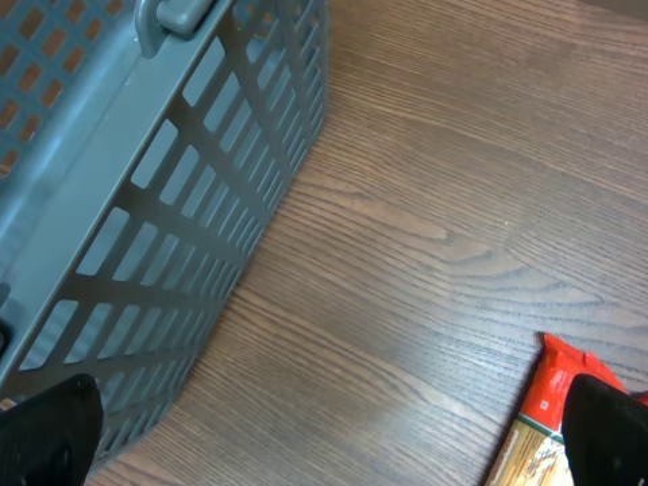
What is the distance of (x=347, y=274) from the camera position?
379 millimetres

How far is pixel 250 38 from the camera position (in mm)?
188

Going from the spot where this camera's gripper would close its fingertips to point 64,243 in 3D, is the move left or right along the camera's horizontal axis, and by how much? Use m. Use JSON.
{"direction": "left", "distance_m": 0.073}

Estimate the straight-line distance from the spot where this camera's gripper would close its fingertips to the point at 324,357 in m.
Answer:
0.279

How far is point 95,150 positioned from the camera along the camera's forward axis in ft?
0.425

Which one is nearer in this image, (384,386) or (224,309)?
(384,386)

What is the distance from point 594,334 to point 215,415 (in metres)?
0.317

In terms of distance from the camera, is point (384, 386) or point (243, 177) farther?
point (384, 386)

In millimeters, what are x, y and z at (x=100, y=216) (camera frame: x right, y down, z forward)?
(-64, -8, 126)

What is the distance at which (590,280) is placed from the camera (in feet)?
1.165

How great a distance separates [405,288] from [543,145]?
0.578 ft

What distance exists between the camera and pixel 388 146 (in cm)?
40.0

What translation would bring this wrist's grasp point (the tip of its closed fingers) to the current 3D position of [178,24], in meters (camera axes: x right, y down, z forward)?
(-0.043, -0.099, 0.035)

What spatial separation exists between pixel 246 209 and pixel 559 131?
0.286 m

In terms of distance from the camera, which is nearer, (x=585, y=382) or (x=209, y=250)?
(x=585, y=382)

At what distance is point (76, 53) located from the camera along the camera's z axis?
39.2cm

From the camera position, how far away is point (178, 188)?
0.622 ft

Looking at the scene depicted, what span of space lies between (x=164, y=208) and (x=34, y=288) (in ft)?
0.235

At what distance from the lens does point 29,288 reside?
0.394 ft

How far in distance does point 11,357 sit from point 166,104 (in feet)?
0.271

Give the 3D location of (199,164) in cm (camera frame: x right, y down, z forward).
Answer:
(-5.6, -3.5, 19.6)

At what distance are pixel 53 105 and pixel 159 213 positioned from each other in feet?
0.967

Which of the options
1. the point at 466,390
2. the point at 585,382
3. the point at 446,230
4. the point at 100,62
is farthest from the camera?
the point at 100,62

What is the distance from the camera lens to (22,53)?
35.3cm

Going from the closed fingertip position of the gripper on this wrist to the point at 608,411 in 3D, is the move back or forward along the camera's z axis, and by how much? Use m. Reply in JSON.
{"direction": "back", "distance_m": 0.019}

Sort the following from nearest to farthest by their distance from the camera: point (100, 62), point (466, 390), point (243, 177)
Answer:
point (243, 177), point (466, 390), point (100, 62)

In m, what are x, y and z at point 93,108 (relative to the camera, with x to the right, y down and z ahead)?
(-0.214, -0.125, 0.407)
